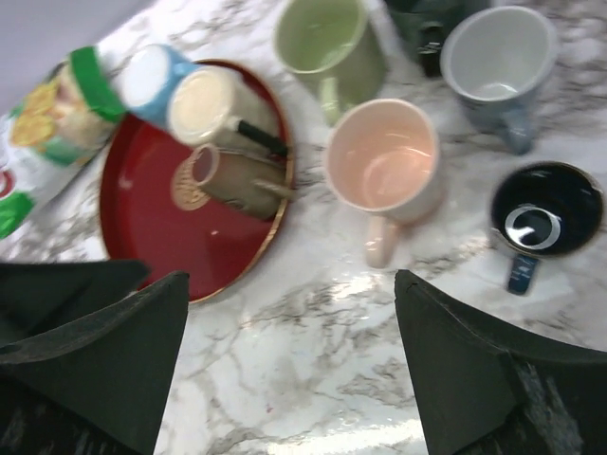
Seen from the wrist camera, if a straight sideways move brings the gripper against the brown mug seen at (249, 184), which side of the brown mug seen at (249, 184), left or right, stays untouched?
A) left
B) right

A

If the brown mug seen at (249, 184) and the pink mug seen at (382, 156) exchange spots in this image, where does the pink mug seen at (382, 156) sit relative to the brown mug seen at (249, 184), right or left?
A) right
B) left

B

